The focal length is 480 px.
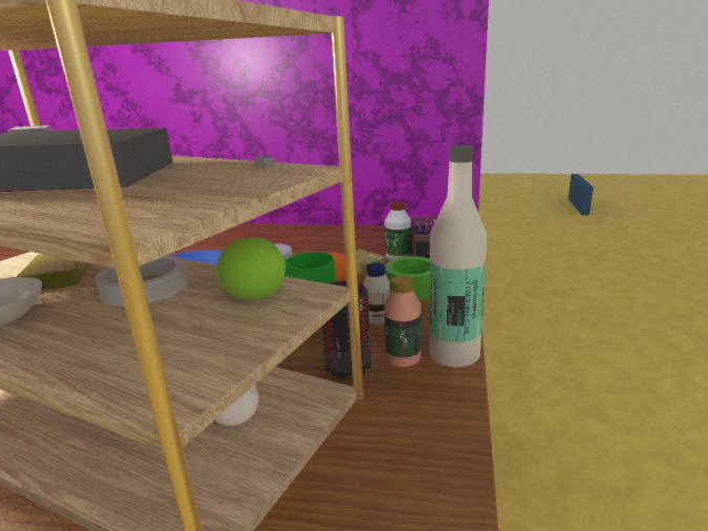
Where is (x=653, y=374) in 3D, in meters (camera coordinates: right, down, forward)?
(1.061, 0.387, 1.610)

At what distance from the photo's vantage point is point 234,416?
0.543 metres

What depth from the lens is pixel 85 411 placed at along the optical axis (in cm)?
38.8

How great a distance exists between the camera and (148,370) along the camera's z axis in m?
0.318

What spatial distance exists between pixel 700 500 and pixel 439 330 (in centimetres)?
101.6

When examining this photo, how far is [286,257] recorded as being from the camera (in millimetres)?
852

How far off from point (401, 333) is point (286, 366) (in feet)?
0.579

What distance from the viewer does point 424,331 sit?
2.517ft

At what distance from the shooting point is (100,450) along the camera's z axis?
54.9 centimetres

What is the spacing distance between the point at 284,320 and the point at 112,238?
0.236m

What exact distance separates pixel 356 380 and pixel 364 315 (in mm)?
85

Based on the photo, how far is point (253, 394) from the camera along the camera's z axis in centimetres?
55.7

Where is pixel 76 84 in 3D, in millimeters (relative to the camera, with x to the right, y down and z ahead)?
(-139, -91, 254)

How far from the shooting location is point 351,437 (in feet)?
1.821

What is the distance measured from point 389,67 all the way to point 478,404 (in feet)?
2.809

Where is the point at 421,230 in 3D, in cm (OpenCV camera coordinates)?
(14.6, -7.5, 101.5)

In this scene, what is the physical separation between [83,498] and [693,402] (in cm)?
168.5

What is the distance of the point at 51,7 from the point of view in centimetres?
24.2
